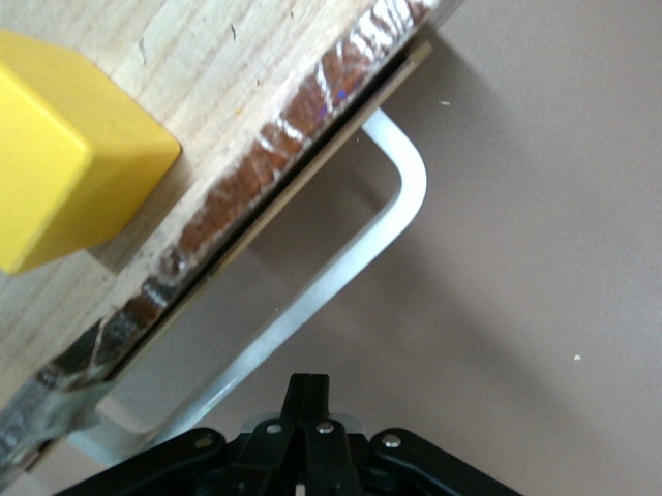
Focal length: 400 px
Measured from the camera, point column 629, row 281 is 0.25 m away.
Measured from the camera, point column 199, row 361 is 0.31 m away.
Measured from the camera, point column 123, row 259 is 0.17 m away.
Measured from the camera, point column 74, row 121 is 0.11 m away.
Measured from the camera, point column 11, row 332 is 0.18 m away.
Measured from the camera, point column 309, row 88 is 0.08 m away.
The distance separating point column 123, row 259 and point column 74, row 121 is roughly 0.07 m.
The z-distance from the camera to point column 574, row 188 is 0.24 m.
